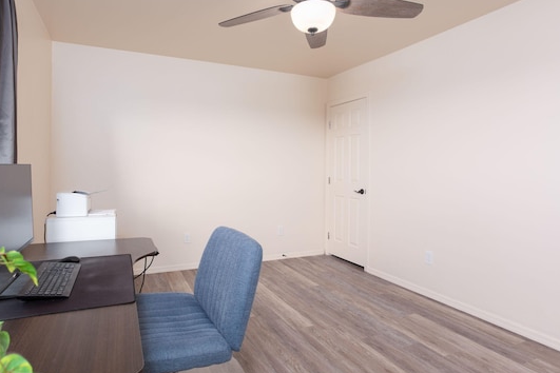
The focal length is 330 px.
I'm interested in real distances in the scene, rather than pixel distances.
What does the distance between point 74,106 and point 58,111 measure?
15cm

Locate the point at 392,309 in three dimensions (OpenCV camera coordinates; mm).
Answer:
(945, 1034, 2935)

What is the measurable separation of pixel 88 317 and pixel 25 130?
200 cm

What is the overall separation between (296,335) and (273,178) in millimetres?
2198

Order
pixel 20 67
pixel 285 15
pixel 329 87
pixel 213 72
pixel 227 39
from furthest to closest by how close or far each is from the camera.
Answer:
1. pixel 329 87
2. pixel 213 72
3. pixel 227 39
4. pixel 285 15
5. pixel 20 67

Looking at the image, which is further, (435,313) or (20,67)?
(435,313)

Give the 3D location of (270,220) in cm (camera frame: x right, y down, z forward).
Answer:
(-13, 43, 430)

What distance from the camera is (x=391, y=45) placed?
3345mm

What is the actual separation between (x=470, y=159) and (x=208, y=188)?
2.65m

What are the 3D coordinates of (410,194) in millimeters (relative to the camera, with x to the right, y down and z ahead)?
(1291, 73, 3412)

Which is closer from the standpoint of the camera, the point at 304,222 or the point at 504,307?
the point at 504,307

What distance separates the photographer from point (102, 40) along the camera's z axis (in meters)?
3.11

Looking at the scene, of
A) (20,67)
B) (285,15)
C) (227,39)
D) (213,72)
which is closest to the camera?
(20,67)

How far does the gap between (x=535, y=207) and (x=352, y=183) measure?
1878mm

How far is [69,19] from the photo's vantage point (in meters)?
2.64

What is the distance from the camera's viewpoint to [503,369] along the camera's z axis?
7.07 ft

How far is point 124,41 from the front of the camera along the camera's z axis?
3.14 meters

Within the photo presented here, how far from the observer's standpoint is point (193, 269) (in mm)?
3823

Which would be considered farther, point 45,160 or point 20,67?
point 45,160

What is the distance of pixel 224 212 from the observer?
3997 mm

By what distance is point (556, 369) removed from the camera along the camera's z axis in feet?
7.16

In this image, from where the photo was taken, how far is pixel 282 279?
357 centimetres

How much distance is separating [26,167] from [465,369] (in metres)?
2.66
